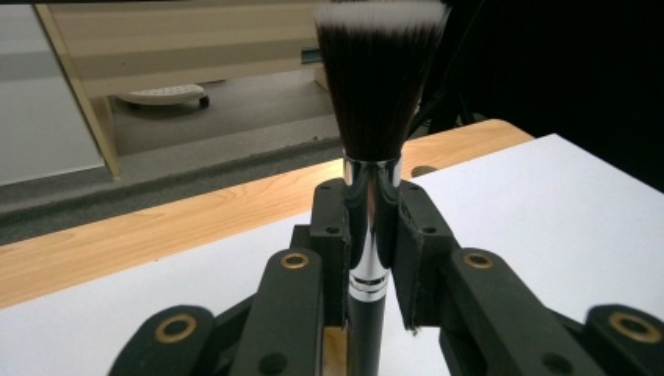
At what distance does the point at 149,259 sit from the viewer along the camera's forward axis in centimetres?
32.9

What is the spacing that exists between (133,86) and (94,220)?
0.474 m

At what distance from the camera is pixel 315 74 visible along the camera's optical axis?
83.88 inches

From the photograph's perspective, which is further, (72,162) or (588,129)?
(72,162)

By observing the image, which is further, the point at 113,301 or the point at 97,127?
the point at 97,127

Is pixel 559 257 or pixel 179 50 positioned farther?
pixel 179 50

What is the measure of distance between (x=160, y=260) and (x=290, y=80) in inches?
76.64

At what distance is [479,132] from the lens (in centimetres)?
57.5

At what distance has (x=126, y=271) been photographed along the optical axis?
29.4 centimetres

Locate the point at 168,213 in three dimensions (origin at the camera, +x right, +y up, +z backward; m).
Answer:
(-0.183, -0.029, -0.376)

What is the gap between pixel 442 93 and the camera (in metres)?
1.438

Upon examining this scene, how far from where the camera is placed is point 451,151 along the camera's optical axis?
522 millimetres

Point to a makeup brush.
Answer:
(373,157)

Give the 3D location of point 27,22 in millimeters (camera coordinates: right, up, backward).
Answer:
(-830, 448, -920)

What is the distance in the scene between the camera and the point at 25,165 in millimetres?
1122

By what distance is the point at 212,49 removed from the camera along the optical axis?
122.4 centimetres

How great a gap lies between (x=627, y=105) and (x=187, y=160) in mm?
1492

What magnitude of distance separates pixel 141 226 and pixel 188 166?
1106 mm
